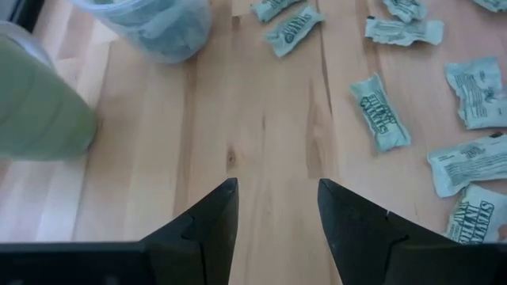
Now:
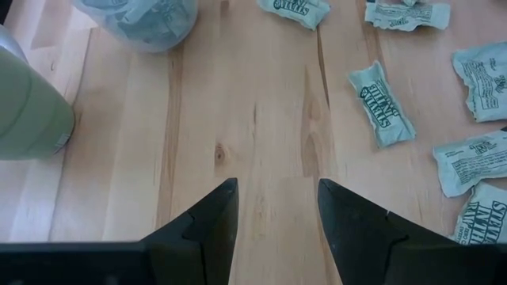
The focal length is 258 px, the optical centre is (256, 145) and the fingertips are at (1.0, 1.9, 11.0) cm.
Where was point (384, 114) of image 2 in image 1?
[382, 122]
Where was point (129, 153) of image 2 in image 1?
[147, 156]
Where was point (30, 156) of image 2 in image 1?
[58, 159]
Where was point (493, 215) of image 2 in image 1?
[481, 214]
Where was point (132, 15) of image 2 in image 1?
[153, 30]
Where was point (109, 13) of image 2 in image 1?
[132, 29]
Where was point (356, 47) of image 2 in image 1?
[356, 60]
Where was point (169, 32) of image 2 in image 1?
[184, 45]
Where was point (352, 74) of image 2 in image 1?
[353, 84]
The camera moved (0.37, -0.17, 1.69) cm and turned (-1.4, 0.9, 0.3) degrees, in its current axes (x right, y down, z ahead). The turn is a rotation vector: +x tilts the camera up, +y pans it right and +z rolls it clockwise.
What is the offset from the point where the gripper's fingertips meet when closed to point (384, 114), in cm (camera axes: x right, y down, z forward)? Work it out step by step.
Match in image 1: (382, 122)
Lens distortion: small
Corrected for the turn = (382, 122) rotated by (1.4, -0.9, -0.3) degrees = (377, 115)
Parallax in x = 377 - 384 = -7 px, too small to triangulate
Estimated depth: about 16.9 cm
Right of the camera = (x - centre x) * depth / focal length = (384 - 256) * 16.9 / 258 = 8.4 cm
Down from the camera = (y - centre y) * depth / focal length = (114 - 145) * 16.9 / 258 = -2.0 cm
Offset = (right, down, depth) - fingertips = (8.4, -2.0, 16.9) - (1.0, 1.9, 11.0) = (7.4, -3.9, 5.9) cm
Between the fingers? no
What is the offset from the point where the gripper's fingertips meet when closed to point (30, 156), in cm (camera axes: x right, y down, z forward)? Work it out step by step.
Match in image 1: (58, 159)
Lens distortion: small
Corrected for the turn = (58, 159) rotated by (1.4, -0.9, -0.3) degrees = (52, 154)
Parallax in x = 52 - 30 = 22 px
Pixels from centre = 52 - 256 = -204 px
Depth = (focal length * move right - pixels from centre * move ahead) / parallax = (258 * 0.37 - (-204) * 1.69) / 22 = (95.46 - (-344.76)) / 22 = 440.22 / 22 = 20.0 cm
Right of the camera: about -17.8 cm
Down from the camera: about 0.8 cm
Offset = (right, down, depth) - fingertips = (-17.8, 0.8, 20.0) - (1.0, 1.9, 11.0) = (-18.8, -1.1, 9.0) cm
Between the fingers? no
